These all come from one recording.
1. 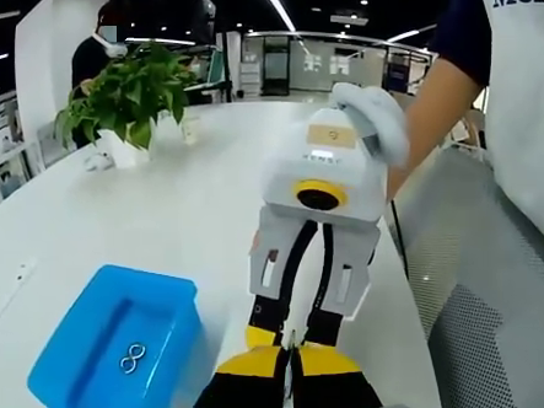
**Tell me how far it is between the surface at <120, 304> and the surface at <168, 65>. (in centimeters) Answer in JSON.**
{"answer_cm": 57.7}

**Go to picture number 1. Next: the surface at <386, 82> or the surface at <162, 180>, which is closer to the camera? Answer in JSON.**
{"answer": "surface at <162, 180>"}

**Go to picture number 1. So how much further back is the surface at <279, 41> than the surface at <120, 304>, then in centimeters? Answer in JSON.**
{"answer_cm": 516.0}

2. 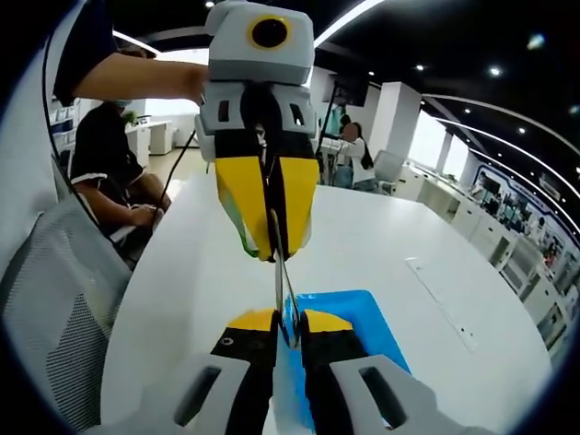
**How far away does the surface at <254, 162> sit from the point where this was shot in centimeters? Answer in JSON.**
{"answer_cm": 9.5}

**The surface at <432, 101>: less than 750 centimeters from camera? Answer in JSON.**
{"answer": true}

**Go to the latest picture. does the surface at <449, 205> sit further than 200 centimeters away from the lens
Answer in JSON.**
{"answer": true}

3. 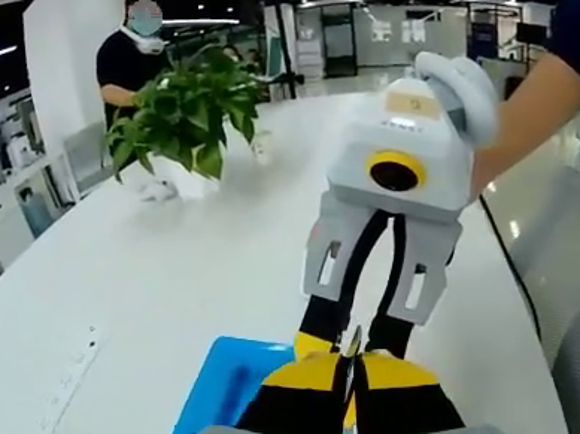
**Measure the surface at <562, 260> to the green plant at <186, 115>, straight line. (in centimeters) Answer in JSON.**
{"answer_cm": 65.4}

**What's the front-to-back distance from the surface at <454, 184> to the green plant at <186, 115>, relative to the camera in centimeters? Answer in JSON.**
{"answer_cm": 42.3}

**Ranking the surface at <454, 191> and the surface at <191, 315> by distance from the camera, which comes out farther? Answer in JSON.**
{"answer": "surface at <191, 315>"}

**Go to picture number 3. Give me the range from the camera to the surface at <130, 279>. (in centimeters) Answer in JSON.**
{"answer_cm": 50.1}

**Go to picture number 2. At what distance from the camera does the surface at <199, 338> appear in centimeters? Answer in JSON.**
{"answer_cm": 18.4}

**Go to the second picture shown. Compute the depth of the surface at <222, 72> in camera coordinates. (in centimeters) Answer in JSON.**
{"answer_cm": 10.5}

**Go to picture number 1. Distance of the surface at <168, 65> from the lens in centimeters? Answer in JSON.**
{"answer_cm": 56.3}

